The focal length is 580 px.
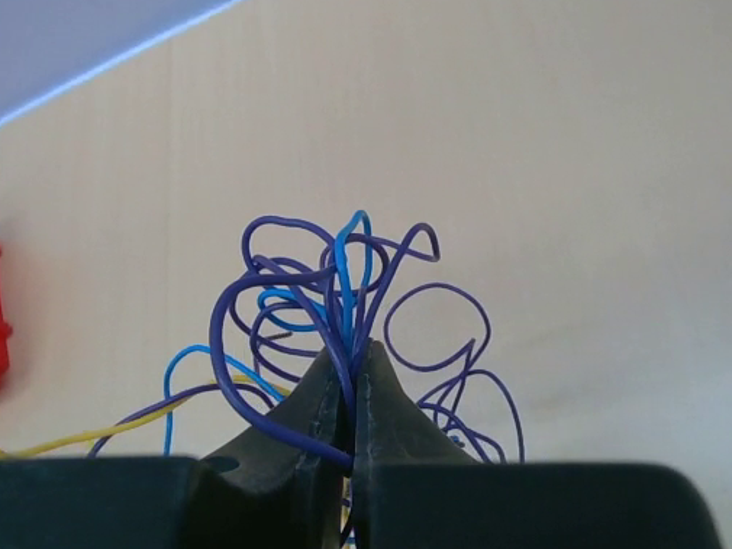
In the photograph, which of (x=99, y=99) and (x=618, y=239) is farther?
(x=99, y=99)

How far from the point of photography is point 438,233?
0.343m

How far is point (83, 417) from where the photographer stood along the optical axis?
0.406 meters

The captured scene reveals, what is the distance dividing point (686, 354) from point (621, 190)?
94 millimetres

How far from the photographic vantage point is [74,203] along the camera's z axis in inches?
19.73

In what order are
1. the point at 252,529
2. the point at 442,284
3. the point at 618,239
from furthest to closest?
the point at 442,284
the point at 618,239
the point at 252,529

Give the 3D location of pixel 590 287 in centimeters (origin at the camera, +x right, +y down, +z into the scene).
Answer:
(11.7, 0.7, 29.4)

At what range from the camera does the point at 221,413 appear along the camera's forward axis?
35.9cm

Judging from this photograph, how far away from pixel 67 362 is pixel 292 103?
260mm

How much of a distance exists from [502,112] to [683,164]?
110 millimetres

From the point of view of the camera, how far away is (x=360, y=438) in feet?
0.280

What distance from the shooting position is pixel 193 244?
1.387 feet

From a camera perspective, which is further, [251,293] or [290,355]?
[251,293]

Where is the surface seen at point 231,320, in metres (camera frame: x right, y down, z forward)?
(-0.090, 0.031, 0.382)

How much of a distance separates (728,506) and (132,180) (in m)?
0.460

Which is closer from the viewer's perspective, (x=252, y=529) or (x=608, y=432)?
(x=252, y=529)

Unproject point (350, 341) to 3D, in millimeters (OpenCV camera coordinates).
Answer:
(-4, 15, 131)

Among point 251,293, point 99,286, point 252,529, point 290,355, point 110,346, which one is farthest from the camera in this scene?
point 99,286

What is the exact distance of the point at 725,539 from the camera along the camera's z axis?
233 mm

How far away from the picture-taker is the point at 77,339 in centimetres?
43.7

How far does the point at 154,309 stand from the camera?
416 millimetres

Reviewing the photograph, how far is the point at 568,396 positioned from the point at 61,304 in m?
0.390

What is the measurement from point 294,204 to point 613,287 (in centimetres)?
21.3
